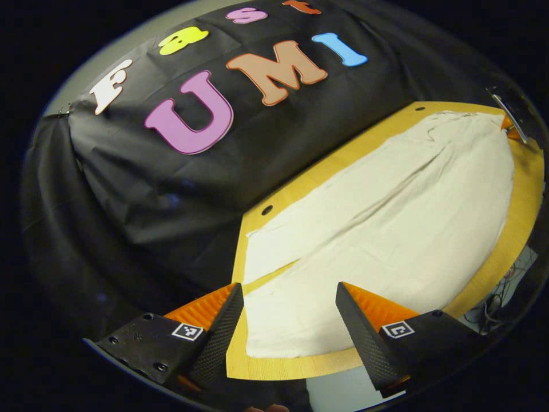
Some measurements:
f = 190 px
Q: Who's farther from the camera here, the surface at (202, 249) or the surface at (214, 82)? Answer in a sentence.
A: For the surface at (202, 249) versus the surface at (214, 82), the deeper object is the surface at (202, 249).
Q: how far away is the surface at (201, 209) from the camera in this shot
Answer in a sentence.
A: In this image, the depth of the surface at (201, 209) is roughly 0.704 meters.
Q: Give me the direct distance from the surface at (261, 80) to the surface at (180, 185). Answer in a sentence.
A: Between the surface at (261, 80) and the surface at (180, 185), the distance is 0.535 meters.
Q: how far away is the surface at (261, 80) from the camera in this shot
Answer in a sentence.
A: The distance from the camera to the surface at (261, 80) is 0.521 meters.
